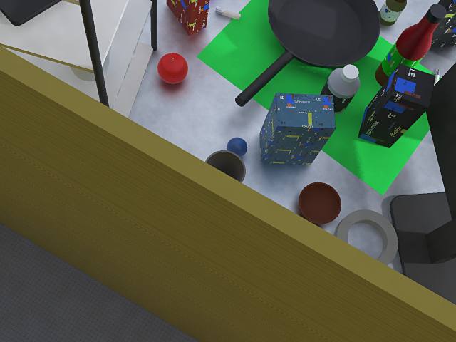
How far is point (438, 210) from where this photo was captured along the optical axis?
43.82 inches

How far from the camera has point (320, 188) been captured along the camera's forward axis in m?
1.10

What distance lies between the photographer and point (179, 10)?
1.17 m

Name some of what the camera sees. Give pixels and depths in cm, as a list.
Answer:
- box (397, 105): 101.2 cm
- ball (237, 146): 108.0 cm

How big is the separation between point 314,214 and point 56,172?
1.728 feet

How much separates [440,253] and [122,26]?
0.69 m

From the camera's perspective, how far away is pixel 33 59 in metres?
0.96

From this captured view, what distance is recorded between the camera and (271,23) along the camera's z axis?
46.52 inches

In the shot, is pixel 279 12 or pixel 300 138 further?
pixel 279 12

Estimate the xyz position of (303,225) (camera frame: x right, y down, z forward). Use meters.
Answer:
(0.064, 0.046, 0.487)

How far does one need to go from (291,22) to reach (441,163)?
0.43 metres

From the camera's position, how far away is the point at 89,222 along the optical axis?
0.93 m

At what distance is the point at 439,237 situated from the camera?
1035 millimetres

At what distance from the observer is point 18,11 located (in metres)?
0.80

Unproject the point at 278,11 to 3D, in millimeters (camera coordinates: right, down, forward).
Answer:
(109, -343, 1236)

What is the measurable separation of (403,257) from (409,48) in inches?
15.31

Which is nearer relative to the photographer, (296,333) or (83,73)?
(296,333)
